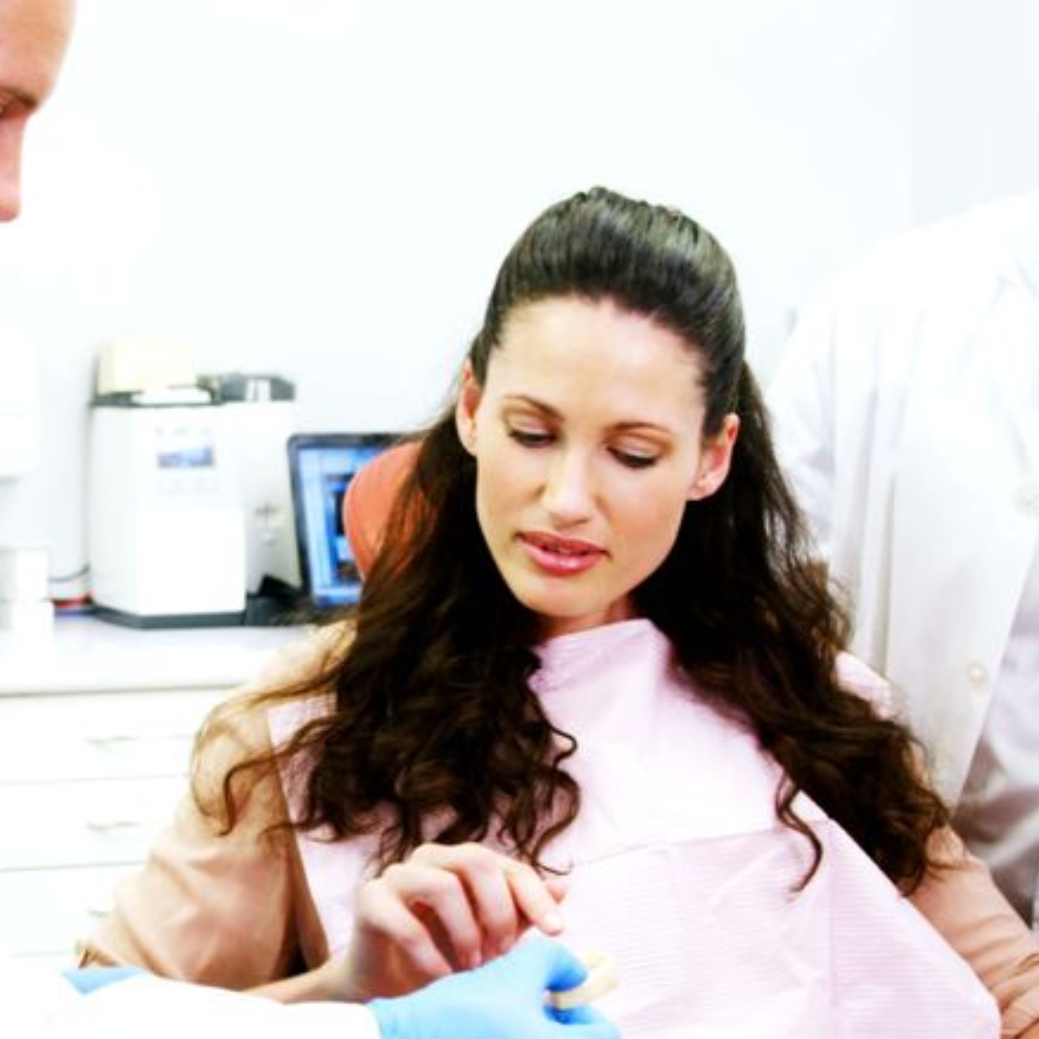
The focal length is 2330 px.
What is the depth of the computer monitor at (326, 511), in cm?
328.9
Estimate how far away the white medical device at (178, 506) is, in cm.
318.8
